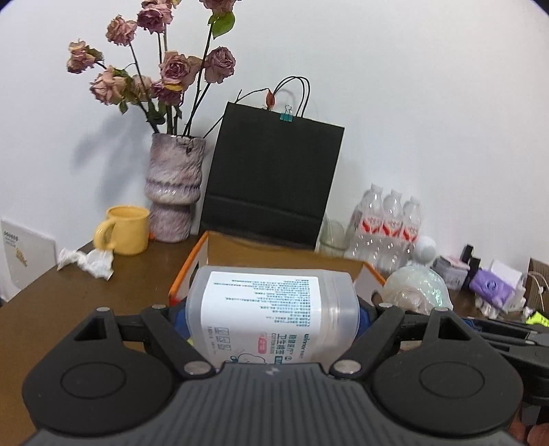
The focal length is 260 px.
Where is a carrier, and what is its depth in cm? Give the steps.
Pixel: (271, 178)
Edge pixels: (211, 165), (329, 192)
Apparent span = sqrt((329 - 211)^2 + (192 - 165)^2) = 121 px
True span: about 25.0 cm
Depth = focal length * true span / apparent span = 260 * 25.0 / 121 = 53.7 cm
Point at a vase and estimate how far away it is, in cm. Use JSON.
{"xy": [173, 185], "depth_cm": 50.6}
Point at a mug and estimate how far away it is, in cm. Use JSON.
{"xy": [127, 233], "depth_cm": 44.1}
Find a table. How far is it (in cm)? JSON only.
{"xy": [86, 295], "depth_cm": 30.5}
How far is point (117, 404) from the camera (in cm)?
3.9
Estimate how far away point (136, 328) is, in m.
0.084
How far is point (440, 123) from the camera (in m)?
0.579
